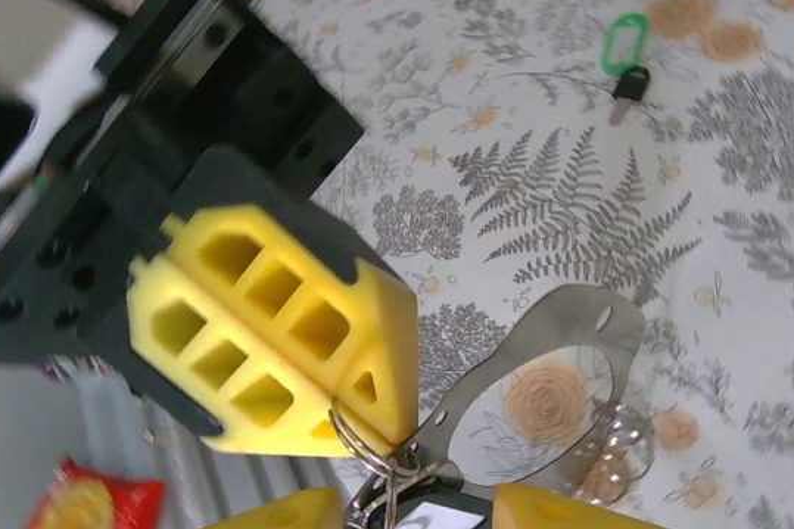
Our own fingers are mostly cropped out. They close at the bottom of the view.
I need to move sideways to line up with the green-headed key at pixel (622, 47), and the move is 5 inches right.
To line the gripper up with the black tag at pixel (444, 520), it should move 0 inches right and 1 inch down.
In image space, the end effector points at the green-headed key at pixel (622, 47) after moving up.
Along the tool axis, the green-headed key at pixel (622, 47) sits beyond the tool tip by 12 inches.
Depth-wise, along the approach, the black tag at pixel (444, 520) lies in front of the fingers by 1 inch.
